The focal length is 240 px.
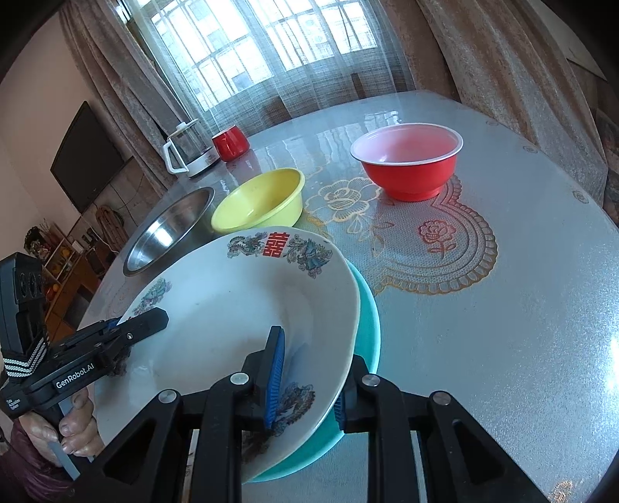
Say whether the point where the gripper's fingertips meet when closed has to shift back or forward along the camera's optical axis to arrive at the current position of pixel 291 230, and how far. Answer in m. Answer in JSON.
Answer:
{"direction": "forward", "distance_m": 0.046}

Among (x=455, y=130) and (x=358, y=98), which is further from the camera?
(x=358, y=98)

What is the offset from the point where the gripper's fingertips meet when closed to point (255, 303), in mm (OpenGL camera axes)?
(-37, 12, -42)

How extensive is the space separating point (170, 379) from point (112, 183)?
1875 mm

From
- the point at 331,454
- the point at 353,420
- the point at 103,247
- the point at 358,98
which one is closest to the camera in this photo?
the point at 353,420

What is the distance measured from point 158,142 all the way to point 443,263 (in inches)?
48.82

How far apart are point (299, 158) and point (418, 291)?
1.116ft

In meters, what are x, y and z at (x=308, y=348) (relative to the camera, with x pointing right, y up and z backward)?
(0.002, -0.039, -0.115)

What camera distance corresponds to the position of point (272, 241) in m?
0.18

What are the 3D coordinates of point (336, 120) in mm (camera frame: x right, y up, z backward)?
(79, 380, -512)

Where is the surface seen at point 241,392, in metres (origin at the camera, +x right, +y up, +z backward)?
(-0.021, -0.041, -0.070)

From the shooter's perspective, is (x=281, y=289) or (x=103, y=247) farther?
(x=103, y=247)

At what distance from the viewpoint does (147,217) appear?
63.2cm

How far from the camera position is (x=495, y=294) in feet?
0.41

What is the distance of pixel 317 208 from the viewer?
26.5cm

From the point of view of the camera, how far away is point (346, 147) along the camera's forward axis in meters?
0.36

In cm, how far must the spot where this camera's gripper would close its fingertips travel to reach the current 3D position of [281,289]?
4.5

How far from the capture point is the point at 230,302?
0.596 feet

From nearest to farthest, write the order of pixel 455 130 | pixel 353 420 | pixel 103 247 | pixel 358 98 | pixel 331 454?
pixel 353 420 < pixel 331 454 < pixel 455 130 < pixel 358 98 < pixel 103 247

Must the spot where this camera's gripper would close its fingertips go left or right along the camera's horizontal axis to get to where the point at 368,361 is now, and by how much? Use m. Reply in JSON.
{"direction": "right", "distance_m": 0.034}

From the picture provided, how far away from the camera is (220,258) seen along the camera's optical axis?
19.8 centimetres

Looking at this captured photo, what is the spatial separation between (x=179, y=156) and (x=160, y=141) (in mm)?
510

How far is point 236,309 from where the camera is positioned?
0.577ft

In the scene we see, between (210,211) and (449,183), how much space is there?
0.28m

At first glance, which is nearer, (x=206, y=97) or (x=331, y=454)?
(x=331, y=454)

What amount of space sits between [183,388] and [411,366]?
0.15m

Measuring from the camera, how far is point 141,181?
4.115 ft
